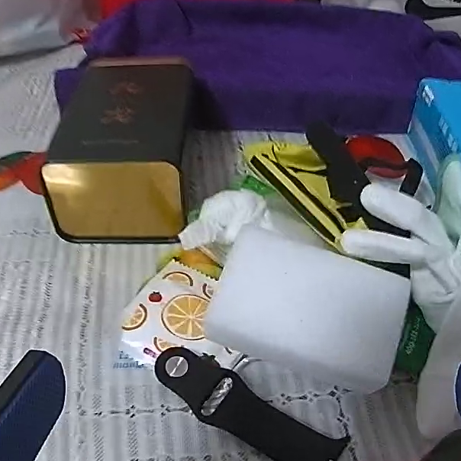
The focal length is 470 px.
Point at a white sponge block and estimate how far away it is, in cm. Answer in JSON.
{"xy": [317, 312], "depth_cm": 18.9}
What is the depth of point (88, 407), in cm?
19.7
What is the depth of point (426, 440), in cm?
19.6
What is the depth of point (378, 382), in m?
0.183
